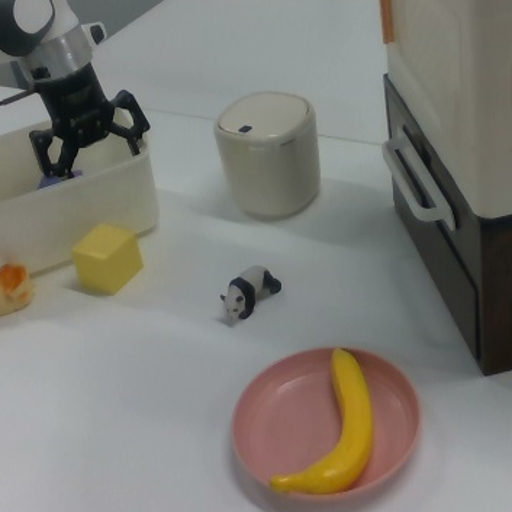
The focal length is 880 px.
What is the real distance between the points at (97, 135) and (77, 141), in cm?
3.0
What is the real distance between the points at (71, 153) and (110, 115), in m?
0.071
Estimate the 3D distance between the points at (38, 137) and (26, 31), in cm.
18.4
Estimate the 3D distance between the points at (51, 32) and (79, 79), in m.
0.070
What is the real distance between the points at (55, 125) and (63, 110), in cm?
3.2
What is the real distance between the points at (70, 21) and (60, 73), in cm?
6.5
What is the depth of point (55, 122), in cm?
112.9
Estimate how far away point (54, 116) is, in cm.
112.0
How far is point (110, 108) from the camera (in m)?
1.158
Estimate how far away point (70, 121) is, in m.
1.136
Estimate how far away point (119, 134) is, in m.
1.169
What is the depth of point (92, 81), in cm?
111.7
